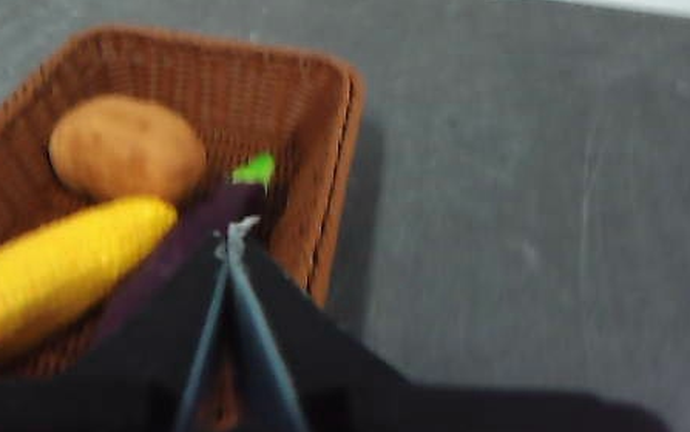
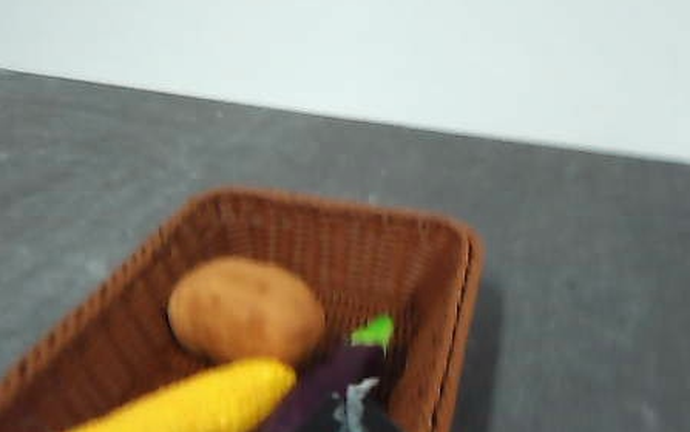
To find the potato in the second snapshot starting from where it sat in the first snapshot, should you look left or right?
Right.
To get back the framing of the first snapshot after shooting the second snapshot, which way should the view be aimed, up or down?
Down.
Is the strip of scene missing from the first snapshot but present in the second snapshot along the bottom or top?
Top.
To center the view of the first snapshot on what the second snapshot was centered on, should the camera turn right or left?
Left.
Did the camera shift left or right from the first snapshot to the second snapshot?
Left.
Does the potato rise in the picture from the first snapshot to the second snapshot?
No.
